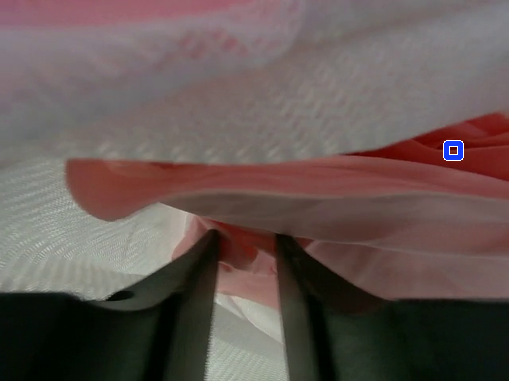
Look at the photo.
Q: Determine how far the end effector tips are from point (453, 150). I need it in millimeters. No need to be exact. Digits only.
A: 98
